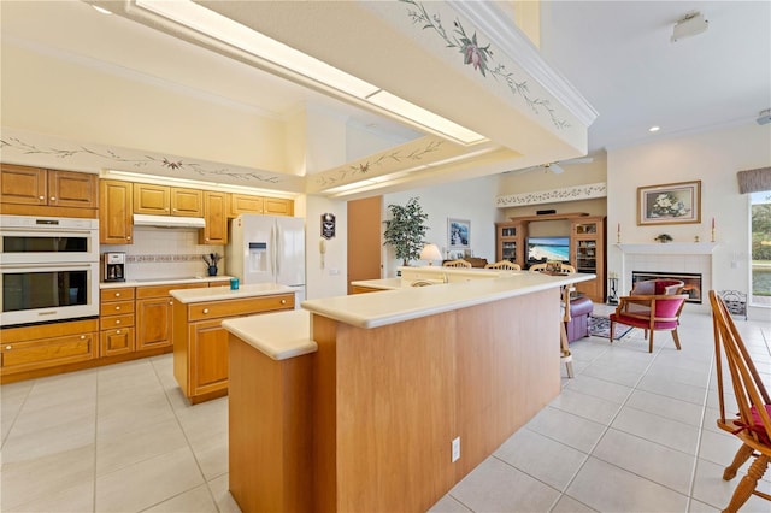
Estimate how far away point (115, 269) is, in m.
3.807
